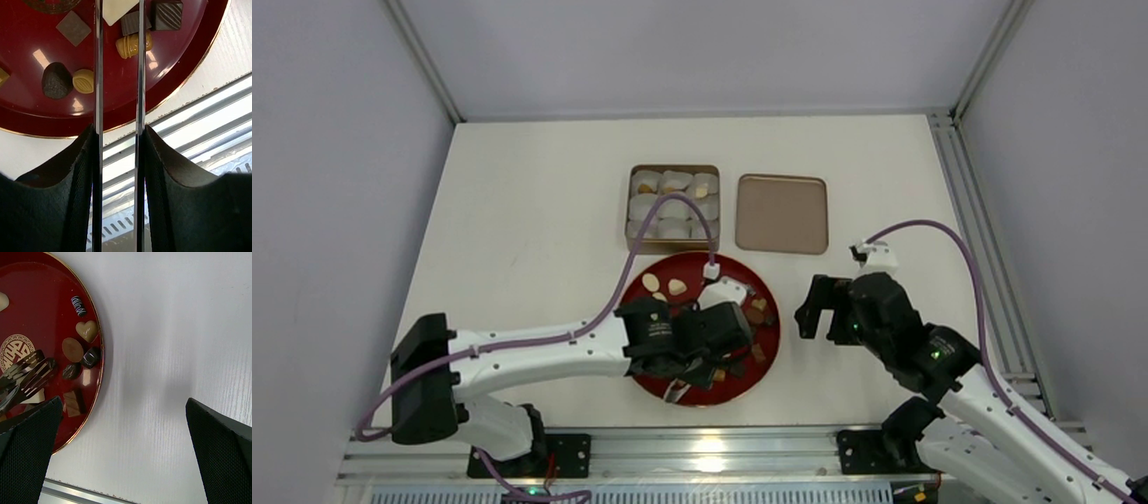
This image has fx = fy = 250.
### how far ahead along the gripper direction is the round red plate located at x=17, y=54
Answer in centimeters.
10.3 centimeters

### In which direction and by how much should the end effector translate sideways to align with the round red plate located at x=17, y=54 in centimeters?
9.7 centimeters to the left

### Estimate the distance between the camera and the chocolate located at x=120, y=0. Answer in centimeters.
20.1 centimeters

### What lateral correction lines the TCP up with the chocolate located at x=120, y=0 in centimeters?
0.1 centimeters to the right

